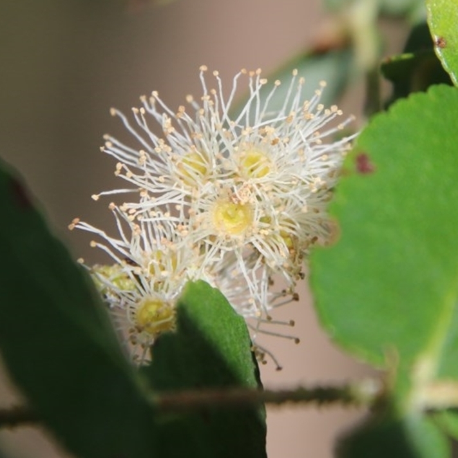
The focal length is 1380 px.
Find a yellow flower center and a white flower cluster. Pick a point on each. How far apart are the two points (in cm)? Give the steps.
Yellow flower center: pixel (114, 277), depth ≈ 11.3 cm
White flower cluster: pixel (219, 203), depth ≈ 11.3 cm
Offset across the image ≈ 1.1 cm
Depth offset = 11.3 - 11.3 = 0.0 cm
Straight-line distance = √(offset across the image² + depth offset²) = √(1.1² + 0.0²) = 1.1 cm
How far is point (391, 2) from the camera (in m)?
0.135
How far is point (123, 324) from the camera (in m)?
0.114
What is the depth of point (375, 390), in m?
0.081
